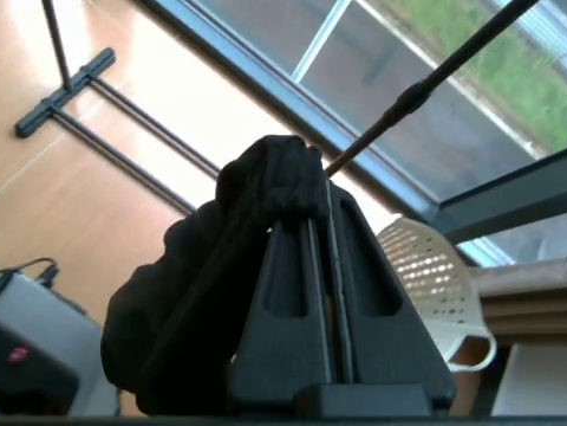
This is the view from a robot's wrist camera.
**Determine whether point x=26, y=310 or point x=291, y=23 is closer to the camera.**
Looking at point x=26, y=310 and point x=291, y=23, the camera sits closer to point x=26, y=310.

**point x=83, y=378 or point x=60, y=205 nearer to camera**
Comparing point x=83, y=378 and point x=60, y=205, the smaller distance from the camera belongs to point x=83, y=378.

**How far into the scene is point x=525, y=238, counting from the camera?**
Point x=525, y=238 is at a depth of 1.39 m.

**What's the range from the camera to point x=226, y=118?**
The camera's distance to point x=226, y=118 comes out to 1.36 m.

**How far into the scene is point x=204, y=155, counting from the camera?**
In this image, the depth of point x=204, y=155 is roughly 1.28 m.

